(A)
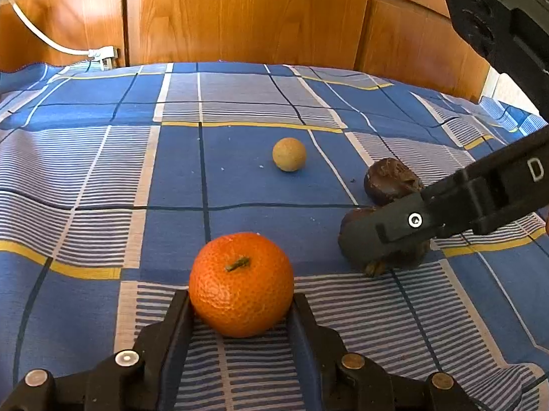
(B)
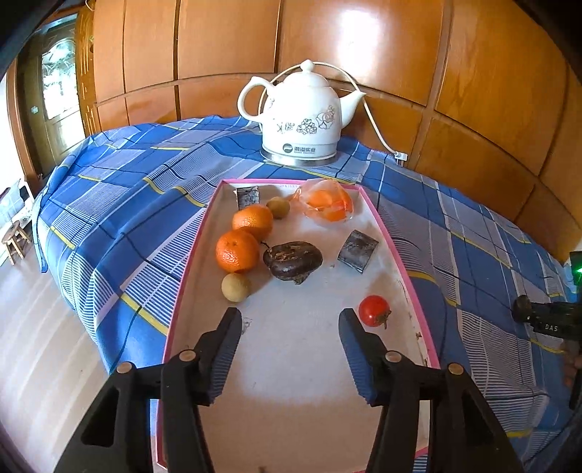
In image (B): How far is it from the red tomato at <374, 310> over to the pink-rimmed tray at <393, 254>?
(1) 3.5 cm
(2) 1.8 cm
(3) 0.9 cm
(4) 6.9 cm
(4)
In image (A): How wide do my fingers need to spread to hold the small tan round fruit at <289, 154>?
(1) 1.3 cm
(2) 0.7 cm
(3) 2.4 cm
(3)
